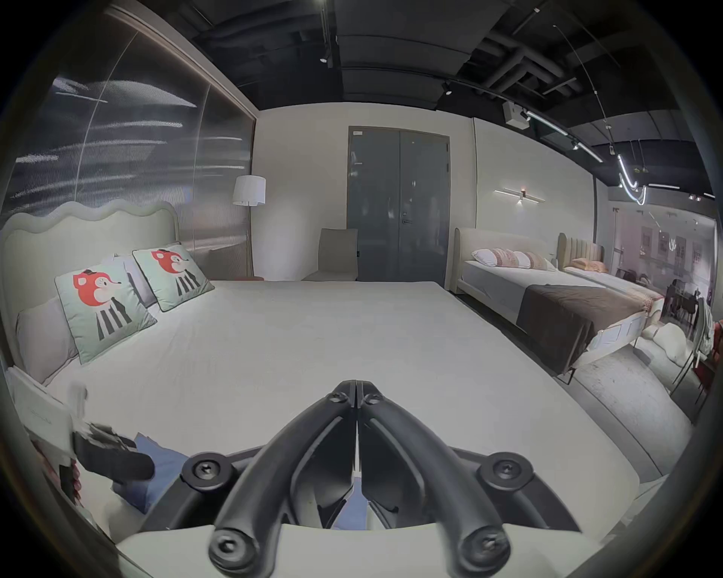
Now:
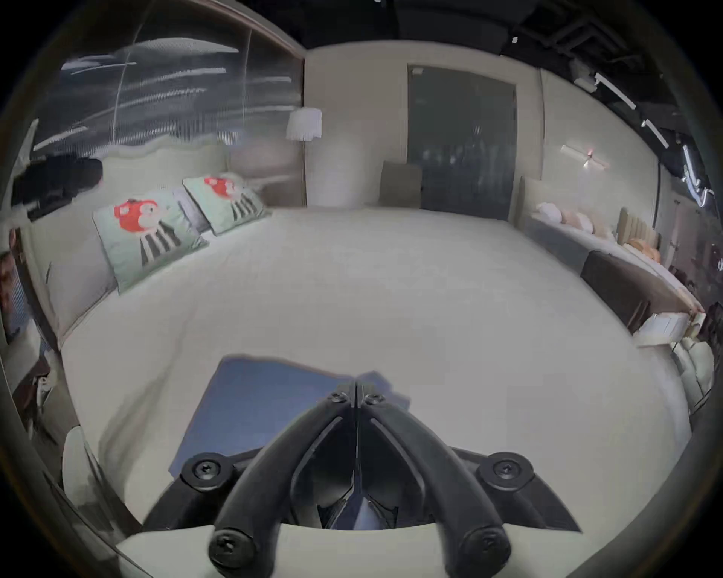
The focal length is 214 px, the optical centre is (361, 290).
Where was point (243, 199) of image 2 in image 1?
[186, 274]
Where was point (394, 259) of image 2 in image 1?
[311, 343]
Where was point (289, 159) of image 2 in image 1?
[237, 221]
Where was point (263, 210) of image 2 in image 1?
[206, 284]
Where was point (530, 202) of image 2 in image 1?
[466, 251]
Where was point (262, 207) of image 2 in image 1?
[205, 281]
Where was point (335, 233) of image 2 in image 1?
[266, 314]
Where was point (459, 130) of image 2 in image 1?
[395, 188]
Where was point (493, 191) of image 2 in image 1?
[431, 243]
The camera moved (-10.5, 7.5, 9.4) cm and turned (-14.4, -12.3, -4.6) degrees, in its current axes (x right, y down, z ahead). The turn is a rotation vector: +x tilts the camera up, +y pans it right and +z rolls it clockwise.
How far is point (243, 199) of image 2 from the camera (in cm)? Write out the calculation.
Same point in image 1: (186, 274)
Lens distortion: too large to triangulate
Depth: about 98.0 cm
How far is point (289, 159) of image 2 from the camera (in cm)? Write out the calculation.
Same point in image 1: (237, 221)
Lens distortion: too large to triangulate
Depth: about 219.0 cm
